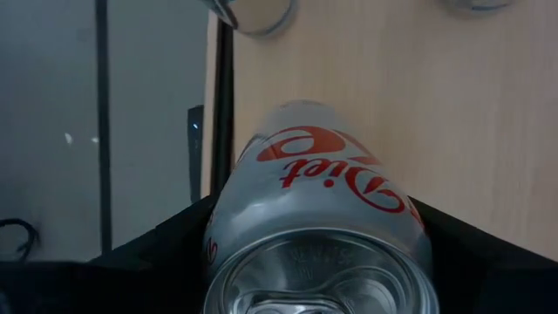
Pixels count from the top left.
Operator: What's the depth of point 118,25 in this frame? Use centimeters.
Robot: The camera is 128.8 cm from point 118,25.
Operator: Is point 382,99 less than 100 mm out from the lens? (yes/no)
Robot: No
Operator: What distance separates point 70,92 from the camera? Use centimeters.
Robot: Approximately 139.6 cm.
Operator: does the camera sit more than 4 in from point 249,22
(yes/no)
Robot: Yes
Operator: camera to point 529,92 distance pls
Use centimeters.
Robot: Its depth is about 16.2 cm.
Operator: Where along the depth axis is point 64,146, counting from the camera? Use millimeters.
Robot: 1445 mm or so.
